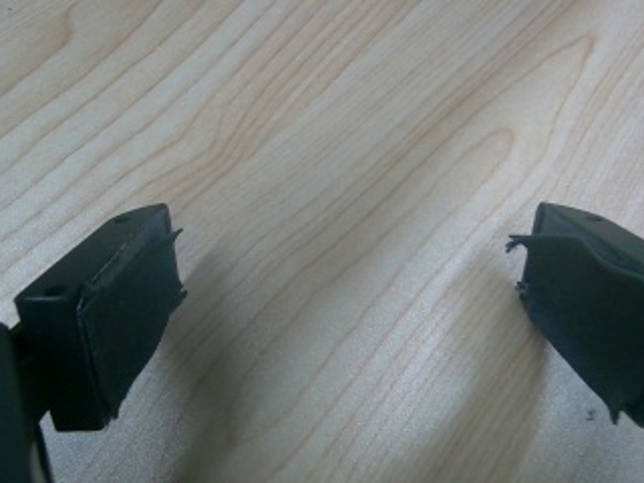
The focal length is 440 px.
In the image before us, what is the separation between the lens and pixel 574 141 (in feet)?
0.397

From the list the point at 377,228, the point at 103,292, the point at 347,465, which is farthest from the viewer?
the point at 377,228

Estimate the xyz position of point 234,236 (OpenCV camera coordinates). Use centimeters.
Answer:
(-2.2, -0.1, 10.9)

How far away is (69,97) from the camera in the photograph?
0.126 metres

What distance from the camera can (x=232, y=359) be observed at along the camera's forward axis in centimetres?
9.8

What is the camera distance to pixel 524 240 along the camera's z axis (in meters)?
0.103

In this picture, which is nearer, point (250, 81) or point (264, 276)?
point (264, 276)

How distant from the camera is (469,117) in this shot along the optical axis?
124mm

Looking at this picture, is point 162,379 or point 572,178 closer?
point 162,379

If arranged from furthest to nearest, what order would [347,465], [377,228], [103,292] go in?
[377,228] > [347,465] > [103,292]

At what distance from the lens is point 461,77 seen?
5.10 inches

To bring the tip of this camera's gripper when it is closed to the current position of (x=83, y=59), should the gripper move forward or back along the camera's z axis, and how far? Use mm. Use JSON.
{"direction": "forward", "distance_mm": 20}

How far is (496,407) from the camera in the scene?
9.4cm

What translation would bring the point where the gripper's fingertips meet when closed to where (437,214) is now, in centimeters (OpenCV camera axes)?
(2.0, -0.9, 0.0)

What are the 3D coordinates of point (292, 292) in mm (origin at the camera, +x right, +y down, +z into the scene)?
(-7, 12, 104)

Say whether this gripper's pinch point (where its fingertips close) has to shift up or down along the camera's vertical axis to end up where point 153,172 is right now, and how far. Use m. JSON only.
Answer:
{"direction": "up", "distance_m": 0.021}

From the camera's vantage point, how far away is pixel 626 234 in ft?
0.255

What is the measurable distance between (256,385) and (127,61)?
103 millimetres

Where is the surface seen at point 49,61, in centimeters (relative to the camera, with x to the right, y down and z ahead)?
(-8.3, -5.5, 13.1)

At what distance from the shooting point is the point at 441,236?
0.360 ft

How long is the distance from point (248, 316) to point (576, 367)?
0.068 metres

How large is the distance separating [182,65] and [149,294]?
8.0 cm

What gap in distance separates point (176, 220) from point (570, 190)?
0.339 feet

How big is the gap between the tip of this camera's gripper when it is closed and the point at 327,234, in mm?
9

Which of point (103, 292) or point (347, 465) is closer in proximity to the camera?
point (103, 292)

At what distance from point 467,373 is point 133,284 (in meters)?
0.072

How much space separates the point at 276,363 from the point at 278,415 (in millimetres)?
11
